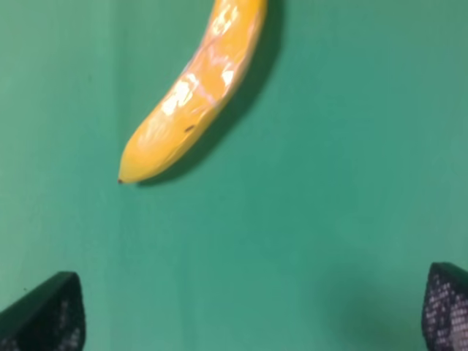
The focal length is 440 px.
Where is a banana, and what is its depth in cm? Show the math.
Position in the image: (205, 85)
Opposite edges: (176, 80), (221, 108)
Apparent span = √((221 − 176)² + (108 − 80)²) = 53 px
Physical span ≈ 3.4 cm
Distance = focal length × physical span ÷ apparent span = 440 × 3.4 ÷ 53 = 28.2 cm
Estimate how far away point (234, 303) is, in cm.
31.7
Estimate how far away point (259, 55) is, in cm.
30.8
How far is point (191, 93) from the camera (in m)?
0.28
